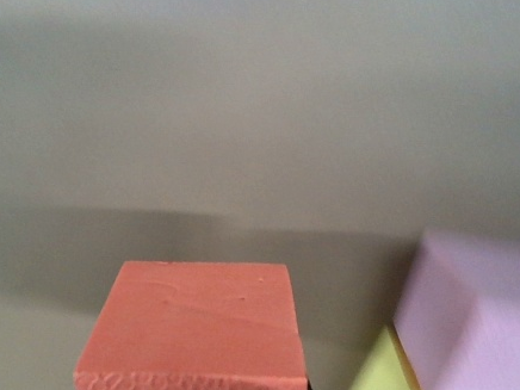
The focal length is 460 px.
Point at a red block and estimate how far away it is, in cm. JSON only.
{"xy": [192, 381], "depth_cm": 11.3}
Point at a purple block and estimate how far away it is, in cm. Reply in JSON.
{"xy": [502, 330], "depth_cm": 16.2}
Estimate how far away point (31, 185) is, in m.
0.24
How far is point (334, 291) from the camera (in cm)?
25.1
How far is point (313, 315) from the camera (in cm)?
25.9
